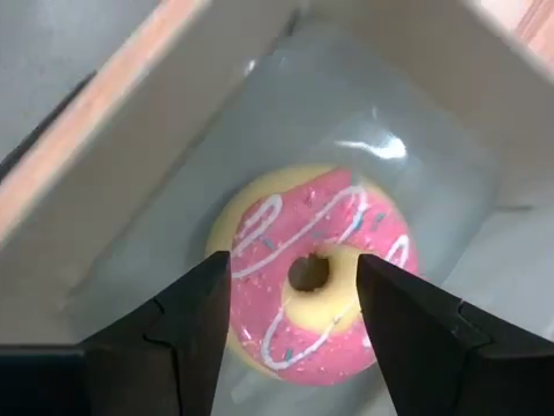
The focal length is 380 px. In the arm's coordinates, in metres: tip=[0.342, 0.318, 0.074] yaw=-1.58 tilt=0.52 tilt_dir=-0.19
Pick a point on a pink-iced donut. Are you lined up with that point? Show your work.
Pink-iced donut: at (308, 275)
Spot straight below the gripper: (286, 276)
Error right in the image ≈ 0.010 m
Error up in the image ≈ 0.000 m
Image right, in the arm's axes = (cos(yaw), sin(yaw)) = (cos(-1.58), sin(-1.58)) = (-0.009, -1.000)
Image up, in the arm's axes = (-sin(yaw), cos(yaw)) = (1.000, -0.009)
Move = error right · image right + error up · image up = 0.010 · (-0.009, -1.000) + 0.000 · (1.000, -0.009) = (0.000, -0.010) m
Goal = tip + move = (0.342, 0.318) + (0.000, -0.010) = (0.342, 0.308) m
Length of the move = √(0.000² + (-0.010)²) = 0.010 m
Lined up (within 0.02 m)? 0.010 < 0.02, so yes
